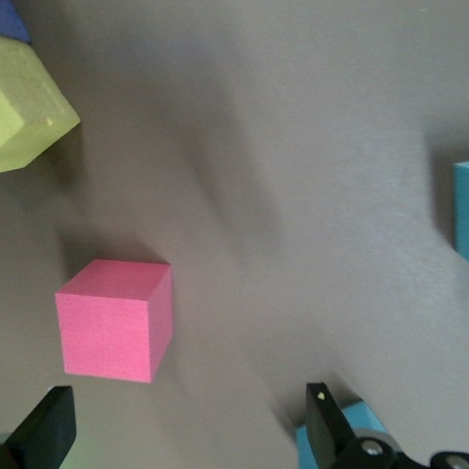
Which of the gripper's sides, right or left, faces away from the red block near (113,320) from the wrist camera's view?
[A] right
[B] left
A
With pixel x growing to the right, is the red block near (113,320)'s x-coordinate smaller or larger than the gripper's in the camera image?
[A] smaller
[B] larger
A
